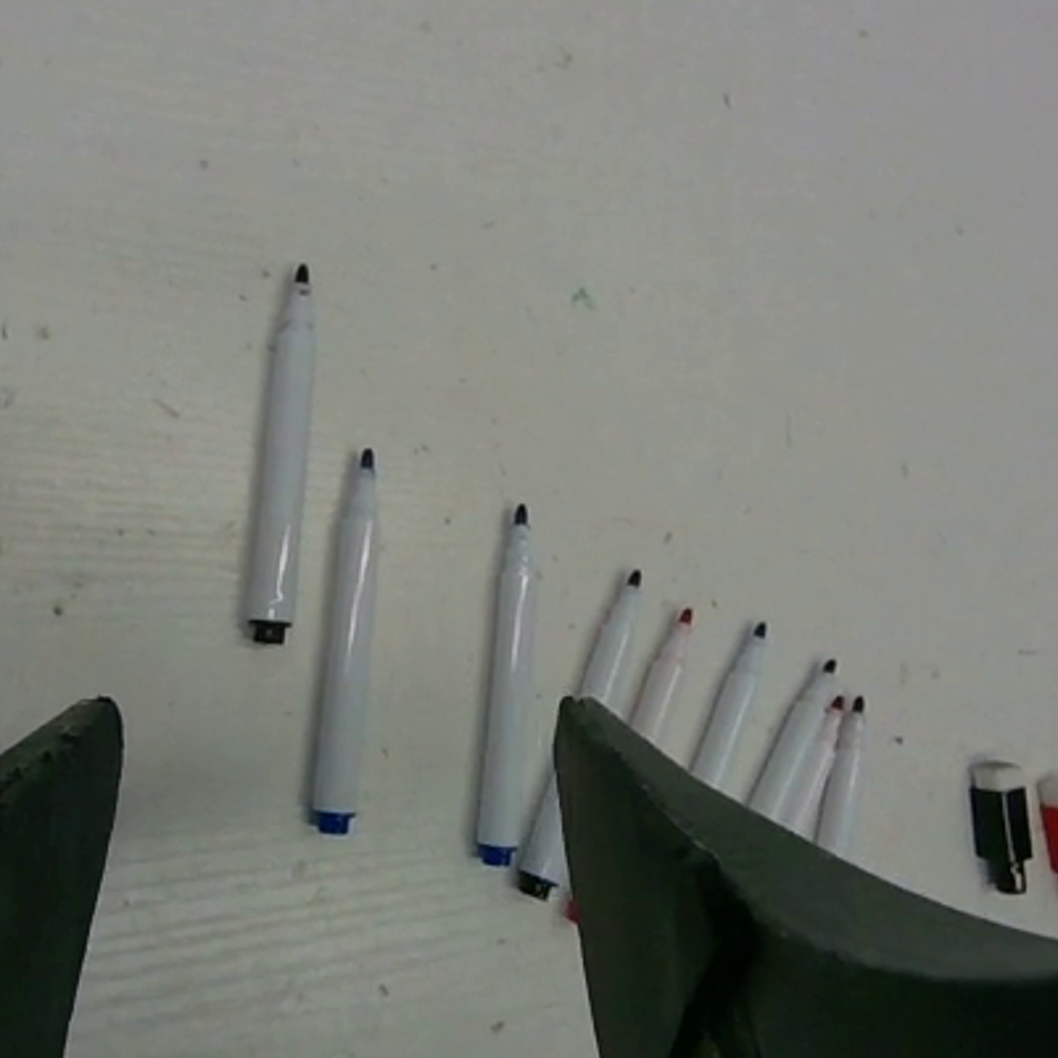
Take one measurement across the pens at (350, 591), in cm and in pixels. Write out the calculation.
True size ~ 8.9 cm
Endpoints: (332, 833), (362, 449)
Size in pixels = sqrt((362 - 332)**2 + (833 - 449)**2) = 385 px
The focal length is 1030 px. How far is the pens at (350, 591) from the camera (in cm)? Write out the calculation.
Depth = focal length * true size / size in pixels = 1030 * 8.9 / 385 = 23.8 cm
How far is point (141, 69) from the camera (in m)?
0.23
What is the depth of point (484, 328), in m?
0.27
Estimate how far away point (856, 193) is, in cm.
33.2
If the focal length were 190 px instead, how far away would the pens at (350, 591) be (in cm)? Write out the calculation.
Depth = focal length * true size / size in pixels = 190 * 8.9 / 385 = 4.4 cm
